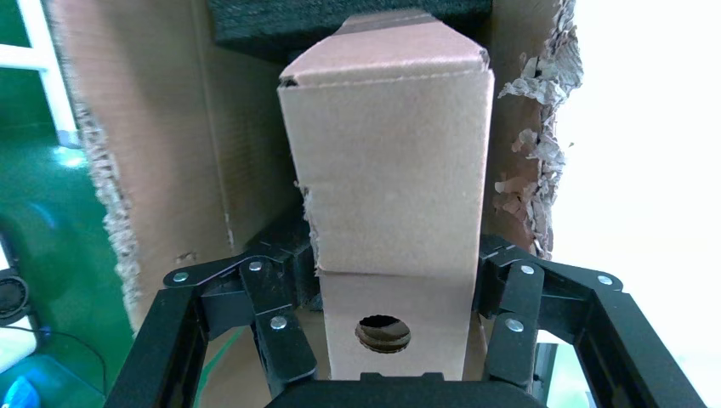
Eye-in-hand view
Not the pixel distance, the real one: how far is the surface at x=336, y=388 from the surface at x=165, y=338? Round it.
0.05 m
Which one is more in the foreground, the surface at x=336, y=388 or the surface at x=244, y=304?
the surface at x=336, y=388
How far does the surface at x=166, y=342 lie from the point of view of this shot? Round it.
0.09 m
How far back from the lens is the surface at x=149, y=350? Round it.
0.09 m
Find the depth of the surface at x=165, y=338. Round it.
0.09 m
